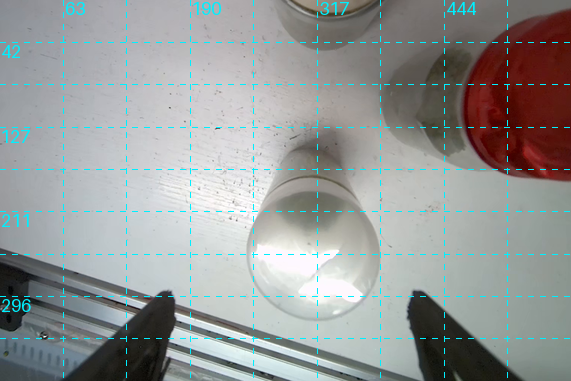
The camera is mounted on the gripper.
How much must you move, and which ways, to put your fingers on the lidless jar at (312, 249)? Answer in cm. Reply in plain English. 1.0 cm right, 0.2 cm up and 2.4 cm forward to reach the lidless jar at (312, 249).
